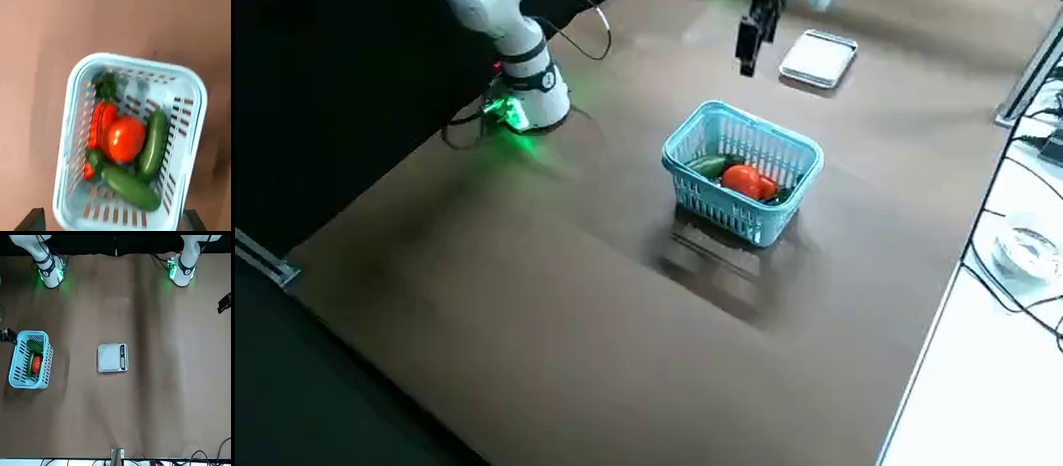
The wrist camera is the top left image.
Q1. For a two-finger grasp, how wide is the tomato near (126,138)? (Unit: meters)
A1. 0.072 meters

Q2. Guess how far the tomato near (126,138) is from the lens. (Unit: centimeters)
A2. 42.3 centimeters

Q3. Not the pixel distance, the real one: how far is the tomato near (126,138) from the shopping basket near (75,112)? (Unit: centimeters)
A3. 11.5 centimeters

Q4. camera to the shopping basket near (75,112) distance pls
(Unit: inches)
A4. 13.6 inches

